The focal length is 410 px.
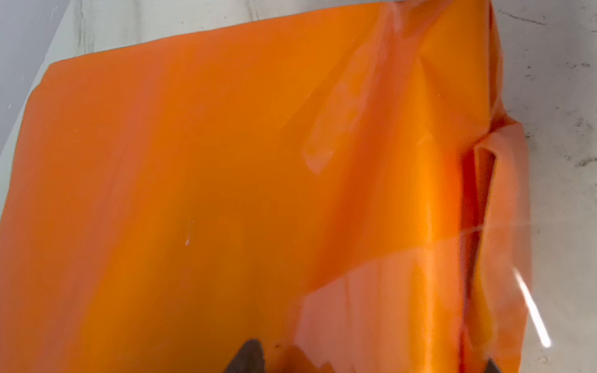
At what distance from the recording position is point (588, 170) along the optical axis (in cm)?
13.9

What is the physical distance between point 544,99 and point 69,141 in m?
0.186

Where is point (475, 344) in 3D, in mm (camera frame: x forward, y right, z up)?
(71, 31, -26)

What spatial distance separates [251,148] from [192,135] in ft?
0.071

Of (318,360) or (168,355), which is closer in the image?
(318,360)

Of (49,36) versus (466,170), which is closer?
(466,170)

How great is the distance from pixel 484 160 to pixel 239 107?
7.6cm

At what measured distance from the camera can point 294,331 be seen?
0.320 feet

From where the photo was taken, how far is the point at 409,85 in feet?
0.285

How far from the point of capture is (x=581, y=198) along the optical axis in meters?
0.139

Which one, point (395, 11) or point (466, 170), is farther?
point (395, 11)

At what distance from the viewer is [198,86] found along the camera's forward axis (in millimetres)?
137

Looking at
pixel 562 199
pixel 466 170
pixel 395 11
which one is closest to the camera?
pixel 466 170

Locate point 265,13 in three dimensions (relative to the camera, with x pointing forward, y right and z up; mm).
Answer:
(256, -20, 103)

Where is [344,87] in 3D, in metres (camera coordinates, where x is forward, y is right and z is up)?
(0.111, 0.013, 0.026)

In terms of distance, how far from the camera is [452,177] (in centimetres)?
8.0

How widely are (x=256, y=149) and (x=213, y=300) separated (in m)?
0.039

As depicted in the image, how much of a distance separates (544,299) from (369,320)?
9.6cm

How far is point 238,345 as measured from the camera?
10.8 centimetres

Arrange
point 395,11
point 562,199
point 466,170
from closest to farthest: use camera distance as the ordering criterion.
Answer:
point 466,170
point 395,11
point 562,199

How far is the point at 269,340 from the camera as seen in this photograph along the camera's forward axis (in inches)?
4.07

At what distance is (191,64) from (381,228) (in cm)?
9.2

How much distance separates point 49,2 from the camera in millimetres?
394
